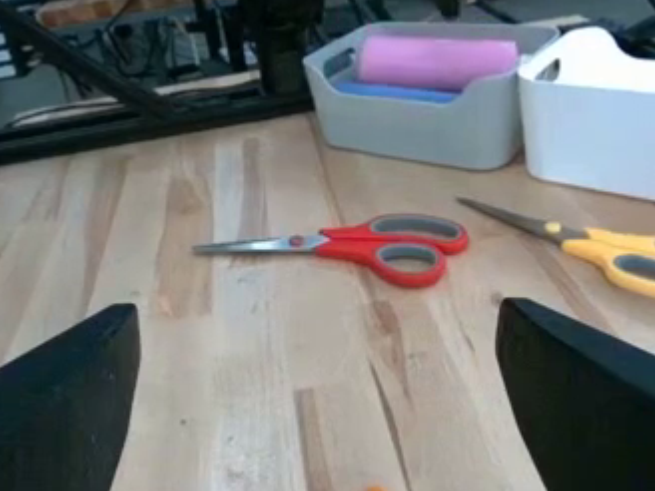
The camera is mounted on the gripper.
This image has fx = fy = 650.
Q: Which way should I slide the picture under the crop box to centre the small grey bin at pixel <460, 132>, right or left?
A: left
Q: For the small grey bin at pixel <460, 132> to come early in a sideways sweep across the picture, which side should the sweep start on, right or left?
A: right
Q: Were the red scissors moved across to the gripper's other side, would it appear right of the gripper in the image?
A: no
